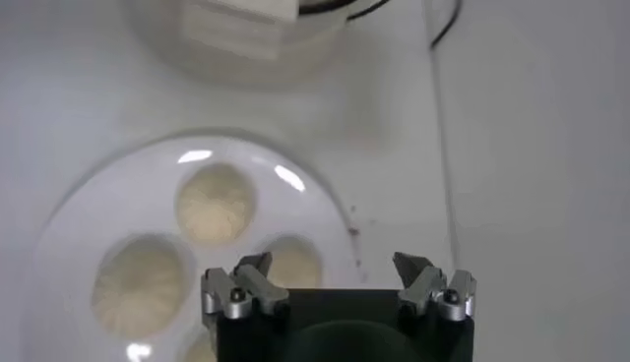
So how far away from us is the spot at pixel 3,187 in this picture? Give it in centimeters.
Depth: 30.7 cm.

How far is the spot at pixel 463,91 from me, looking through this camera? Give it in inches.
Depth: 18.1 in.

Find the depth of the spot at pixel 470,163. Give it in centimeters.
The spot at pixel 470,163 sits about 43.8 cm away.

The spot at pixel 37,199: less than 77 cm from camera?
Yes

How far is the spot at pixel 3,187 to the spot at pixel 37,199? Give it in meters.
About 0.030 m apart.

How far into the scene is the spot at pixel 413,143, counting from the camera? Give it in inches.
Looks like 18.6 in.

